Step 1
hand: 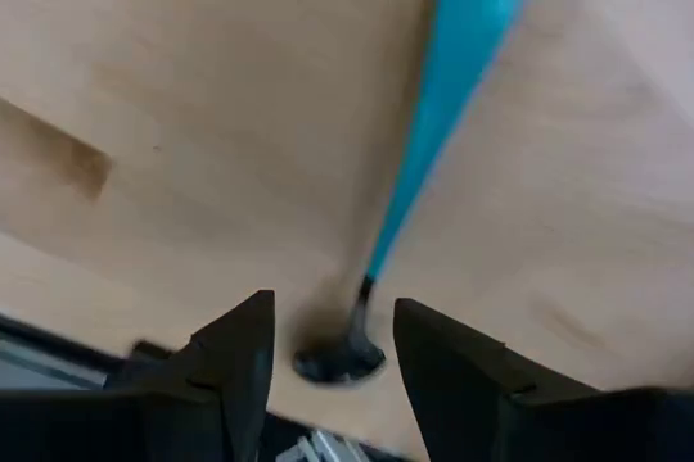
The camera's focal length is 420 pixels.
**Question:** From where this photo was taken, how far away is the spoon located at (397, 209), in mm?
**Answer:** 118 millimeters

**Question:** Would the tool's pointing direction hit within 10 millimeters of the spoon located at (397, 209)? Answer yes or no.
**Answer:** no

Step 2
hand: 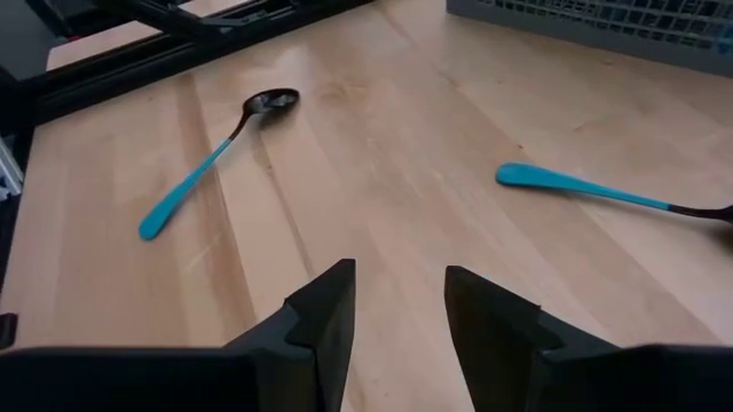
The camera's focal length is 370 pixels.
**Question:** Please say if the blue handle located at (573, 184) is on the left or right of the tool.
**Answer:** right

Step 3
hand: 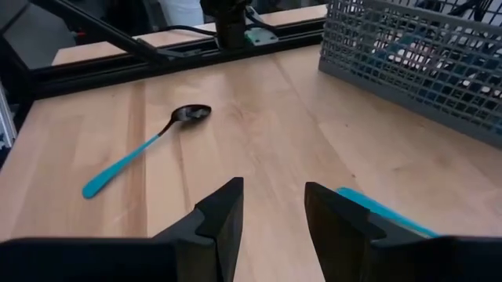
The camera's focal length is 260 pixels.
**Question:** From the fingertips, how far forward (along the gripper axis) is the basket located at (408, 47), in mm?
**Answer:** 250 millimeters

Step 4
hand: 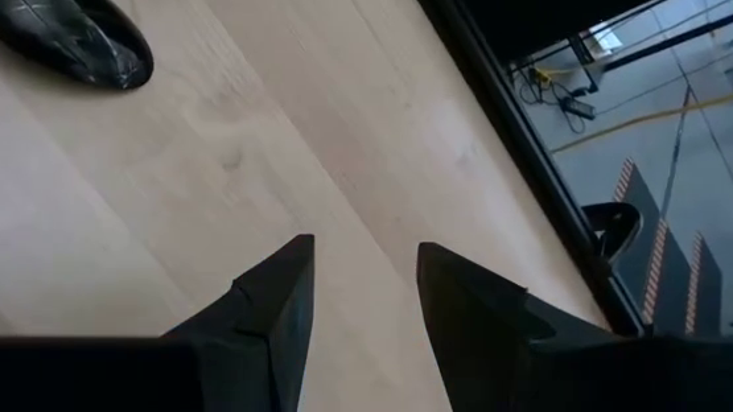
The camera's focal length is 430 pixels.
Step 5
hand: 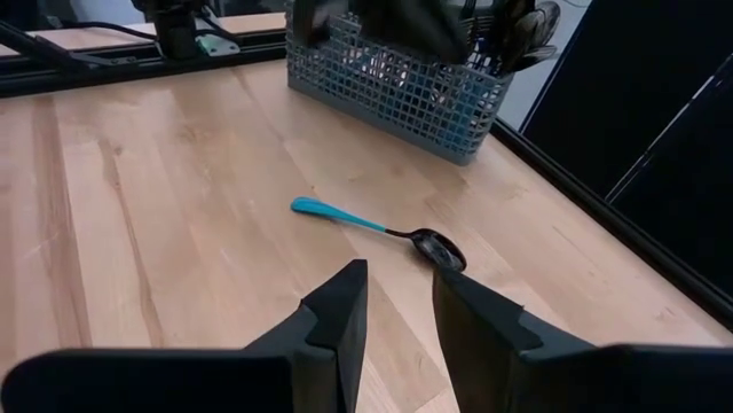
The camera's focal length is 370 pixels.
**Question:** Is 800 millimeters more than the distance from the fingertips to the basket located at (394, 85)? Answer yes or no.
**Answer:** yes

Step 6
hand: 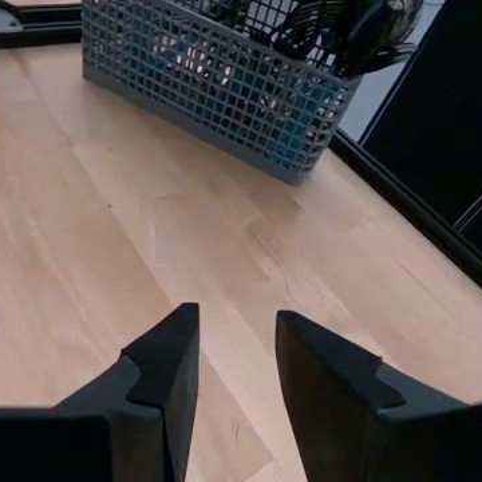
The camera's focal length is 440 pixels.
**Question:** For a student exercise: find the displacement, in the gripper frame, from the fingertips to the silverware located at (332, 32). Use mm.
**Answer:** right by 108 millimeters, up by 97 millimeters and forward by 336 millimeters

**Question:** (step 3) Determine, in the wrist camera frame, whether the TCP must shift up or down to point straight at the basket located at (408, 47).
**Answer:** up

